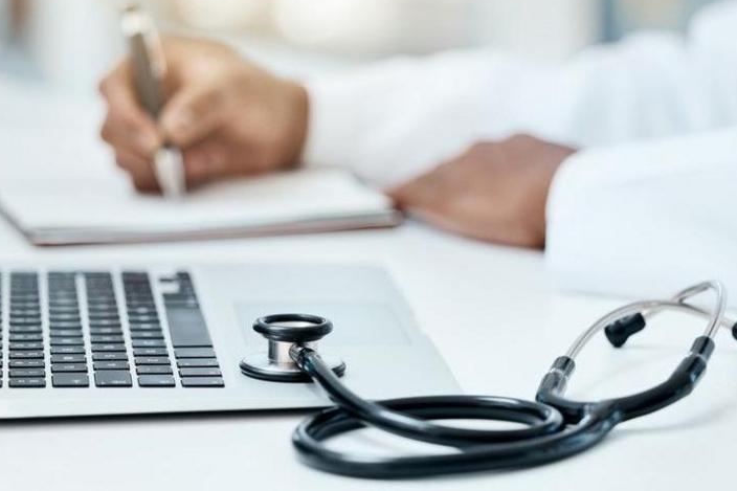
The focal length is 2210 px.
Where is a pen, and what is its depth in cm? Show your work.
Location: (152, 90)
Endpoints: (132, 2), (174, 197)
Apparent span = √((174 − 132)² + (197 − 2)²) = 199 px
Real span ≈ 12.2 cm
Depth = focal length × real span ÷ apparent span = 2210 × 12.2 ÷ 199 = 135.5 cm
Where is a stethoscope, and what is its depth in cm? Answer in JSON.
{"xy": [484, 446], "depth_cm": 88.6}
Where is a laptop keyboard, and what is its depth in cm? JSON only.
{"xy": [95, 333], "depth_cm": 100.4}
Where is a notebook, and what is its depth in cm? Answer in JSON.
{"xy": [117, 214], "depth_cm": 128.8}
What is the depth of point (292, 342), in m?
0.956
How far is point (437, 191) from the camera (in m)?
1.310
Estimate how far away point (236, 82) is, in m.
1.392
